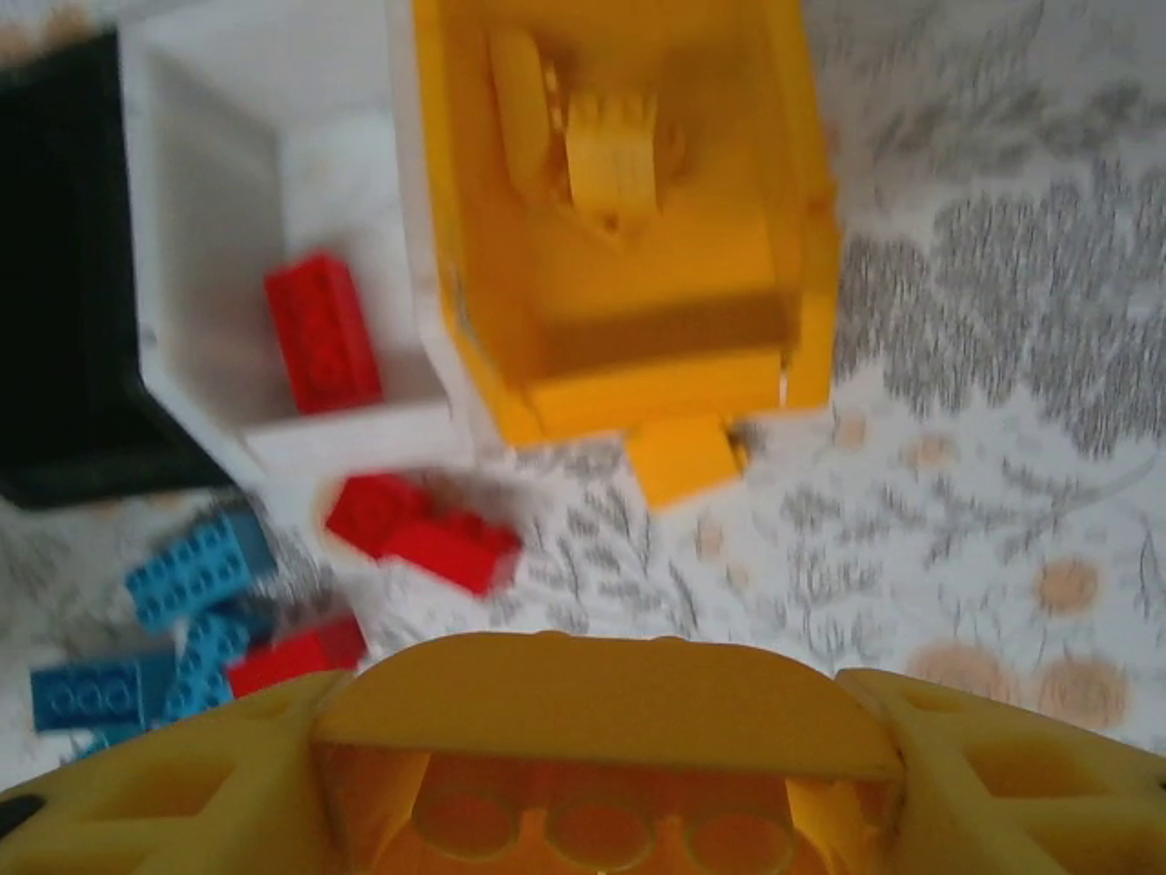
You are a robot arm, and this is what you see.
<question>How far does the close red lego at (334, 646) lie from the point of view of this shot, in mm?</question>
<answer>300 millimeters or so.</answer>
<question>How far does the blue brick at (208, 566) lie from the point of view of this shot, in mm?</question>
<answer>319 millimeters or so.</answer>
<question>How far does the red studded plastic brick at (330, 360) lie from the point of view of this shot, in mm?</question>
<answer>303 millimeters or so.</answer>
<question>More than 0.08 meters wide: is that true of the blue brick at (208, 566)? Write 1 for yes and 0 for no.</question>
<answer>0</answer>
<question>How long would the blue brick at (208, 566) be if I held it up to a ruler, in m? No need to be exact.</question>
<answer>It measures roughly 0.07 meters.</answer>
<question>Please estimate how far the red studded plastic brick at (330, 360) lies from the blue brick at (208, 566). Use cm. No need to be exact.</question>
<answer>I'd say 11 centimeters.</answer>
